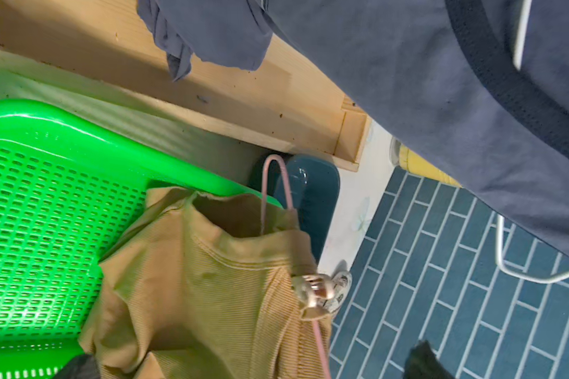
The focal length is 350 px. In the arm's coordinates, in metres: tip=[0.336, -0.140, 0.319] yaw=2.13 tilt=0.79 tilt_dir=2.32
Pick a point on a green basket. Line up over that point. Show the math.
Green basket: at (18, 186)
Going straight down, the gripper lands at: (1, 136)
Offset right in the picture: about 0.005 m
Offset up in the picture: about -0.045 m
Picture right, in the arm's axes = (cos(yaw), sin(yaw)) = (cos(2.13), sin(2.13)) = (-0.531, 0.848)
Picture up, in the arm's axes = (-sin(yaw), cos(yaw)) = (-0.848, -0.531)
Move = offset right * picture right + offset up * picture up = 0.005 * (-0.531, 0.848) + (-0.045) * (-0.848, -0.531) = (0.036, 0.028) m
New position = tip + move = (0.336, -0.140) + (0.036, 0.028) = (0.372, -0.112) m
Length of the move = sqrt(0.036^2 + 0.028^2) = 0.046 m
Lined up to begin with (within 0.02 m)? 0.046 >= 0.02, so no
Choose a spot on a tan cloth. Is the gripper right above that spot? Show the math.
Tan cloth: at (199, 338)
Going straight down, the gripper lands at: (1, 136)
Offset right in the picture: about 0.093 m
Offset up in the picture: about -0.172 m
Picture right, in the arm's axes = (cos(yaw), sin(yaw)) = (cos(2.13), sin(2.13)) = (-0.531, 0.848)
Picture up, in the arm's axes = (-sin(yaw), cos(yaw)) = (-0.848, -0.531)
Move = offset right * picture right + offset up * picture up = 0.093 * (-0.531, 0.848) + (-0.172) * (-0.848, -0.531) = (0.096, 0.170) m
New position = tip + move = (0.336, -0.140) + (0.096, 0.170) = (0.432, 0.030) m
Length of the move = sqrt(0.096^2 + 0.170^2) = 0.195 m
Lined up (within 0.02 m)? 0.195 >= 0.02, so no
